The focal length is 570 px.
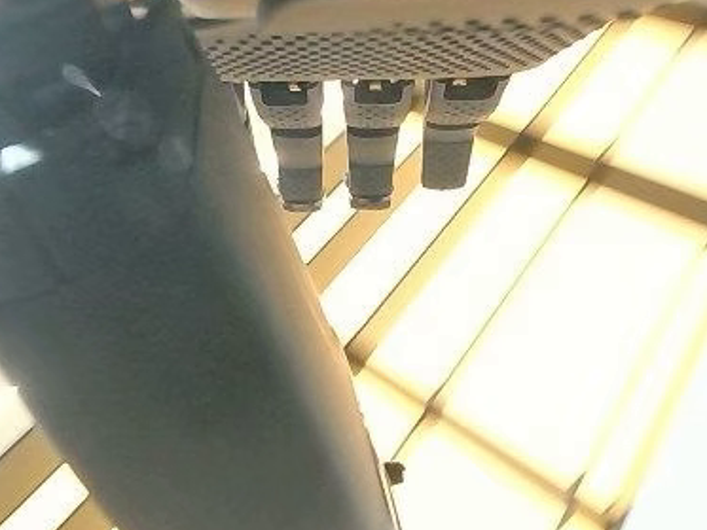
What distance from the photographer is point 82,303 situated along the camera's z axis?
0.048 meters

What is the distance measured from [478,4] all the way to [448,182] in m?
0.120

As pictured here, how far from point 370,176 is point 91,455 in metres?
0.139

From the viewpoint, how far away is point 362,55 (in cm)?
7.7

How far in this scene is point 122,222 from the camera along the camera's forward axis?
4.6cm

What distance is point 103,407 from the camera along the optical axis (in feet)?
0.178

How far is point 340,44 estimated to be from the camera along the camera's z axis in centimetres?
7.2

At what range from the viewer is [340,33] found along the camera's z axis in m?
0.067

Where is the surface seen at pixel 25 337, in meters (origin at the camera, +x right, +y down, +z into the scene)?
(-0.030, 0.007, 0.050)

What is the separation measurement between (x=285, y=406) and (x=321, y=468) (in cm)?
1.1

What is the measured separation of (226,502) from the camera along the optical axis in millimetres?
63

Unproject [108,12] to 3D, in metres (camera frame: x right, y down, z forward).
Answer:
(-0.019, -0.020, 0.045)

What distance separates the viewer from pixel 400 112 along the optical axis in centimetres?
15.7

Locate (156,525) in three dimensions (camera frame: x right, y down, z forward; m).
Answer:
(-0.023, 0.030, 0.063)

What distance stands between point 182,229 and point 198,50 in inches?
0.67

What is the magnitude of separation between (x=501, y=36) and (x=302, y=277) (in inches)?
1.37

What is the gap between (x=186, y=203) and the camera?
0.158ft
